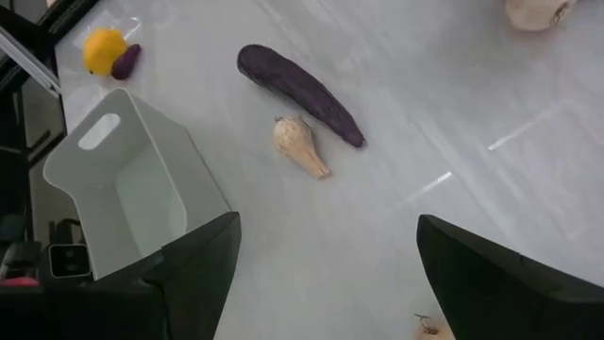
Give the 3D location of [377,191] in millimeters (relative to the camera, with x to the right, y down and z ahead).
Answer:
(65, 16, 268)

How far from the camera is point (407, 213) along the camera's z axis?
25.3 cm

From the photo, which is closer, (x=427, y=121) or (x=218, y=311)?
(x=218, y=311)

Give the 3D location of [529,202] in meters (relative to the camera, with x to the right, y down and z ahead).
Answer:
(0.165, 0.022, 0.221)

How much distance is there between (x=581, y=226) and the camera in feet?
0.676

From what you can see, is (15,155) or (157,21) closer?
(157,21)

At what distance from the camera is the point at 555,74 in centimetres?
23.2

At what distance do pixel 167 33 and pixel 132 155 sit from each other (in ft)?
0.617

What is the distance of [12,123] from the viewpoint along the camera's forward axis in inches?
88.08

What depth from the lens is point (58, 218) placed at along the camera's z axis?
1.338ft

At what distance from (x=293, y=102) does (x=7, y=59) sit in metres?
0.630

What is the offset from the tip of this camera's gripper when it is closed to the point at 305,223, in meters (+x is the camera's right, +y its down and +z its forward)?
(-0.009, 0.029, 0.179)

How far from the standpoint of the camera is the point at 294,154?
0.280m

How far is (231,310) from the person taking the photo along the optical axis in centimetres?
29.8

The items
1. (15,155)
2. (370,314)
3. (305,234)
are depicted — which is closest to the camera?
(370,314)

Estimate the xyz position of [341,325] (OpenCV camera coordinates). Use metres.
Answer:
(0.032, 0.128, 0.254)

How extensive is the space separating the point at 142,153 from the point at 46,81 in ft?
0.979

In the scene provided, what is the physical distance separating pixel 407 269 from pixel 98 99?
0.498 meters

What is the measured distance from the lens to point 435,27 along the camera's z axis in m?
0.279

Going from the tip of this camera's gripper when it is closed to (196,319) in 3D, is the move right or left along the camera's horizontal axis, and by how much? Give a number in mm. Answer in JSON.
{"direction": "left", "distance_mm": 36}

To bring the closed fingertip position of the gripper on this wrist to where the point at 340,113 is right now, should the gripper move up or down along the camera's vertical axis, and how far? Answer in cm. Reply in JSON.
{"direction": "up", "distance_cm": 7.2}

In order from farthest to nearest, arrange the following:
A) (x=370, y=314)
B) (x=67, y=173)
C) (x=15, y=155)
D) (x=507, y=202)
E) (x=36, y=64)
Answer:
1. (x=15, y=155)
2. (x=36, y=64)
3. (x=67, y=173)
4. (x=370, y=314)
5. (x=507, y=202)

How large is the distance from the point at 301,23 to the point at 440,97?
178mm

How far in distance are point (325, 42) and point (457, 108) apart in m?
0.152

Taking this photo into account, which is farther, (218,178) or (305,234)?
(218,178)

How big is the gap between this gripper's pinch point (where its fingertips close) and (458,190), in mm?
174

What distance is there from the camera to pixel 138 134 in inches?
14.38
